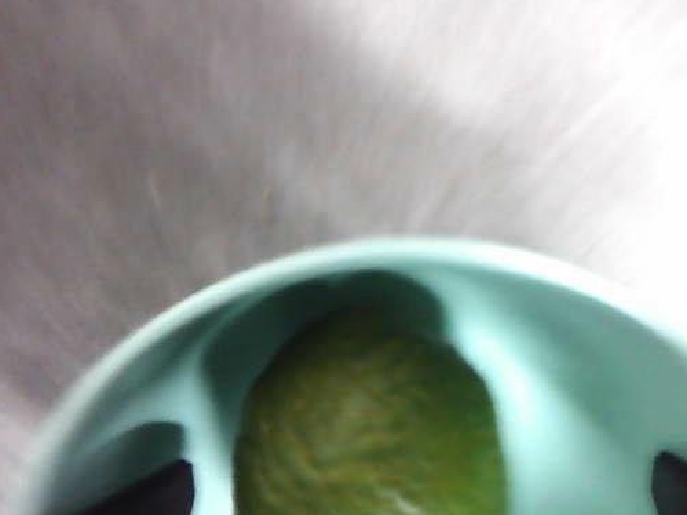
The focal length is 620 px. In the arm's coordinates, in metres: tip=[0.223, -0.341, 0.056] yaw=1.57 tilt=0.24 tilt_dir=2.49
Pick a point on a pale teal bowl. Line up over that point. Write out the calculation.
Pale teal bowl: at (581, 406)
Where the gripper would land: (431, 473)
Offset right in the image ≈ 0.039 m
Offset up in the image ≈ 0.006 m
Image right, in the arm's axes = (cos(yaw), sin(yaw)) = (cos(1.57), sin(1.57)) = (0.001, 1.000)
Image up, in the arm's axes = (-sin(yaw), cos(yaw)) = (-1.000, 0.001)
Move = offset right × image right + offset up × image up = 0.039 × (0.001, 1.000) + 0.006 × (-1.000, 0.001) = (-0.006, 0.039) m
Target = tip + move = (0.223, -0.341) + (-0.006, 0.039) = (0.217, -0.302) m
Distance to move = √((-0.006)² + 0.039²) = 0.039 m
Lined up to begin with (within 0.02 m)? 0.039 ≥ 0.02, so no
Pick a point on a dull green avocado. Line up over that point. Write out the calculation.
Dull green avocado: at (372, 503)
Where the gripper would land: (431, 473)
Offset right in the image ≈ -0.012 m
Offset up in the image ≈ 0.003 m
Image right, in the arm's axes = (cos(yaw), sin(yaw)) = (cos(1.57), sin(1.57)) = (0.001, 1.000)
Image up, in the arm's axes = (-sin(yaw), cos(yaw)) = (-1.000, 0.001)
Move = offset right × image right + offset up × image up = -0.012 × (0.001, 1.000) + 0.003 × (-1.000, 0.001) = (-0.003, -0.012) m
Target = tip + move = (0.223, -0.341) + (-0.003, -0.012) = (0.220, -0.353) m
Distance to move = √((-0.003)² + (-0.012)²) = 0.012 m
Lined up to begin with (within 0.02 m)? 0.012 < 0.02, so yes
